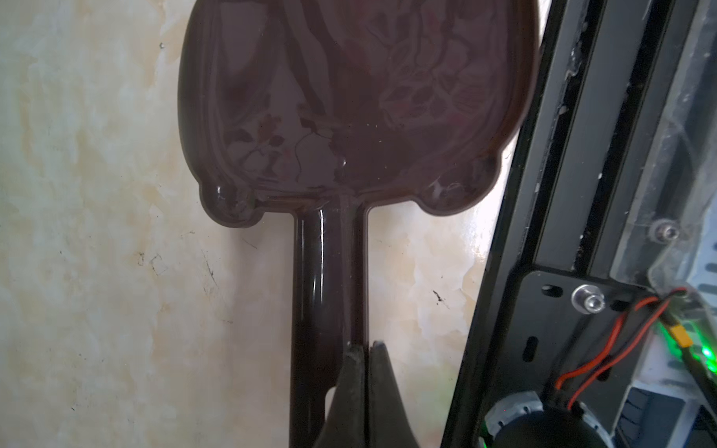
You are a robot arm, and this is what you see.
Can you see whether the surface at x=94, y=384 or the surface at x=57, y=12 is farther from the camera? The surface at x=94, y=384
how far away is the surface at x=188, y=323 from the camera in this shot 20.6 cm
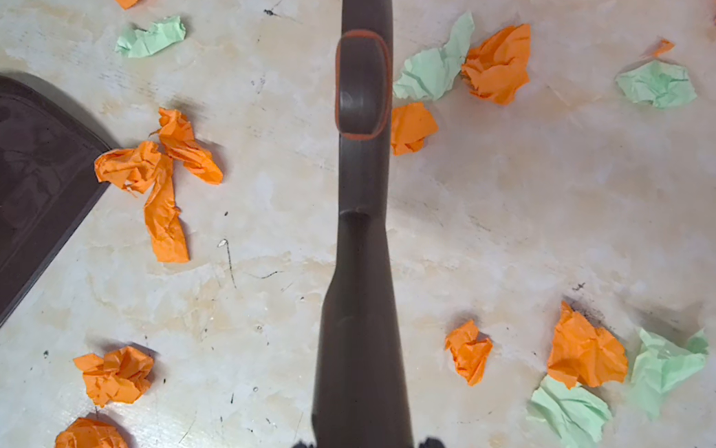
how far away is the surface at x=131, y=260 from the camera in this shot 35.0 cm
